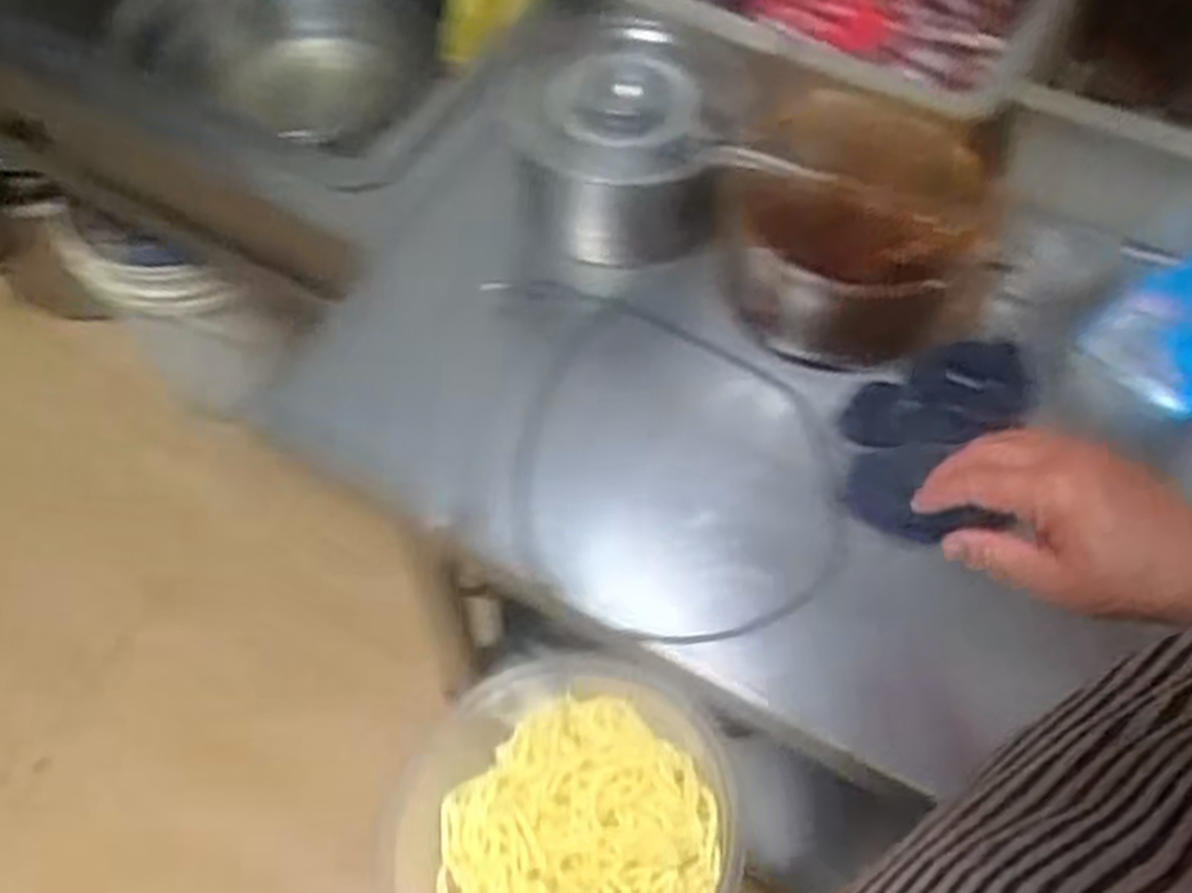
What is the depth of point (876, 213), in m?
0.708
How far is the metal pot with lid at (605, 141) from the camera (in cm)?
80.2
